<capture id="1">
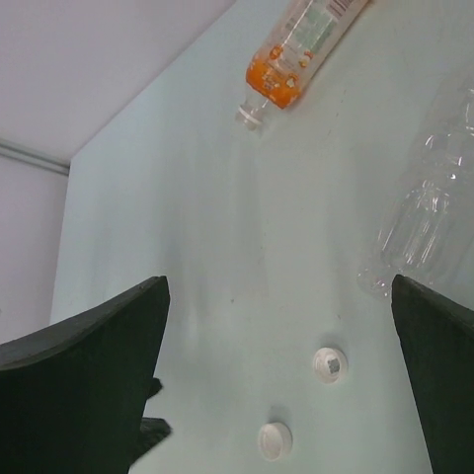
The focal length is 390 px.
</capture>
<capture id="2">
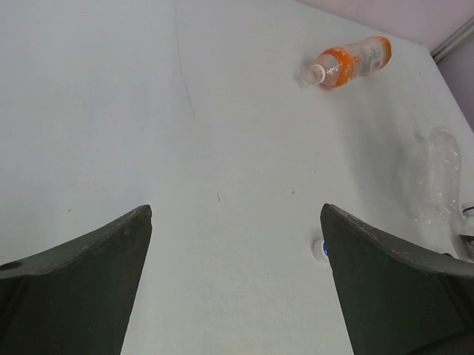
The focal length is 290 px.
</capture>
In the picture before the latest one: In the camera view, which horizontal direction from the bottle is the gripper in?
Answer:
Left.
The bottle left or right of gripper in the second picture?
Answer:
Right.
